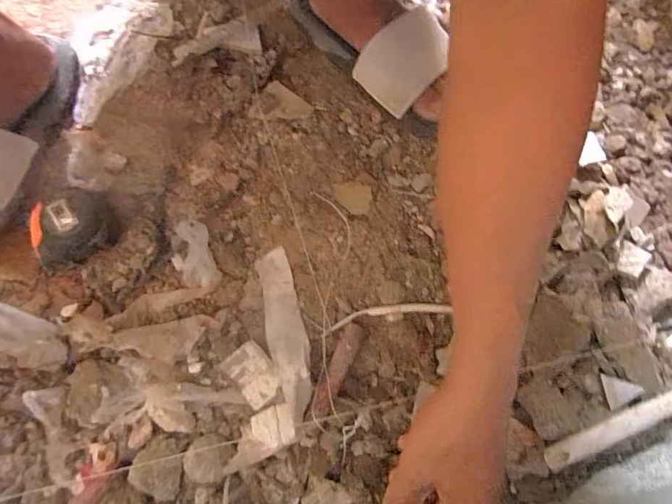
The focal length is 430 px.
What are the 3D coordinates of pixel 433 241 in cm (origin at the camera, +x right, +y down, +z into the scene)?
(9.7, -1.0, 41.8)

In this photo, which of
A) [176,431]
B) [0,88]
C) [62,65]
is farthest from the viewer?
[62,65]

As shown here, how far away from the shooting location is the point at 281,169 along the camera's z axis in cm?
46.5

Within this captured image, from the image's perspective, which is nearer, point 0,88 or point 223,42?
point 0,88

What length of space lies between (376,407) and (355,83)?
1.156 feet

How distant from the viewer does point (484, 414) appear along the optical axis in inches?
8.93

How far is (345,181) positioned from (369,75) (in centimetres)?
11.7

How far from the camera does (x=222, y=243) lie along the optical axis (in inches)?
17.88

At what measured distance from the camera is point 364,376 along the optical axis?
0.410 m

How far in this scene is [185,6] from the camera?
0.556 metres

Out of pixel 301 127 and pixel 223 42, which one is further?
pixel 223 42

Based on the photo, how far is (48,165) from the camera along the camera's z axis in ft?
1.624

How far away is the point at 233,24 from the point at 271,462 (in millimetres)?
479

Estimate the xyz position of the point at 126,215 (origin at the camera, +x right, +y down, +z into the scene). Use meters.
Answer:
(-0.215, -0.037, 0.469)

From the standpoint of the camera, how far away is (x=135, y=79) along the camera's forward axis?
50.9cm

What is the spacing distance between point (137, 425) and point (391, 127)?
380 mm

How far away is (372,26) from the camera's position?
44.9 cm

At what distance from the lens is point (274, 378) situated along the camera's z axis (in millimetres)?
392

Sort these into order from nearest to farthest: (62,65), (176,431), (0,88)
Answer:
(176,431)
(0,88)
(62,65)

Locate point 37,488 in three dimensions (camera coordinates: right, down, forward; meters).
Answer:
(-0.269, 0.215, 0.417)

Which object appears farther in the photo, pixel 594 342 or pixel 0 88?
pixel 0 88

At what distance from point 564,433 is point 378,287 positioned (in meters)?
0.202

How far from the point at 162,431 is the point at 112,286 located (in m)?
0.157
